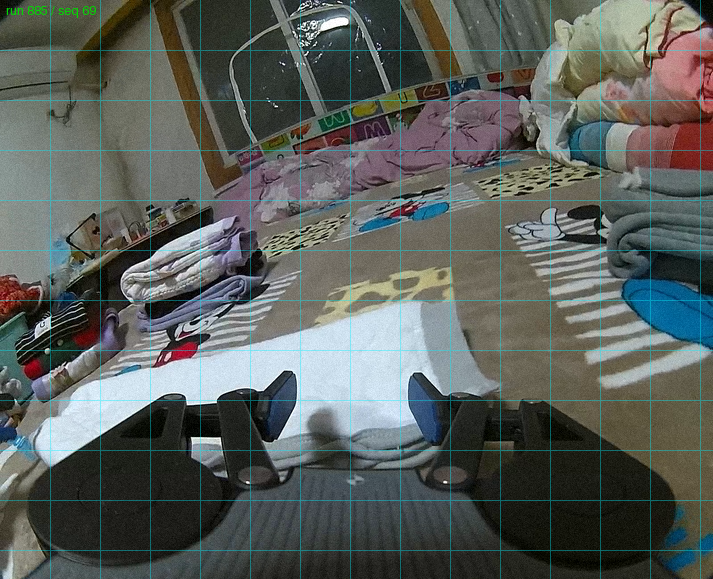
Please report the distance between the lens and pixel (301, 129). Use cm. 154 centimetres.
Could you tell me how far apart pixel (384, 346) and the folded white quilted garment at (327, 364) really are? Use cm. 4 centimetres.
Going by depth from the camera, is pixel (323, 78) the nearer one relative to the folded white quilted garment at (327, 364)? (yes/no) No.
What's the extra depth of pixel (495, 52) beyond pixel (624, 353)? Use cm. 101 centimetres.
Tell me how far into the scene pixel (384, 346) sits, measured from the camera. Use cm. 21 centimetres.
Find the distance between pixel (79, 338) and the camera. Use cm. 43 centimetres.
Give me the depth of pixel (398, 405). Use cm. 16 centimetres.
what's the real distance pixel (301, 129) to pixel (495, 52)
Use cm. 108 centimetres.
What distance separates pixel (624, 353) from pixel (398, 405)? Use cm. 14 centimetres.
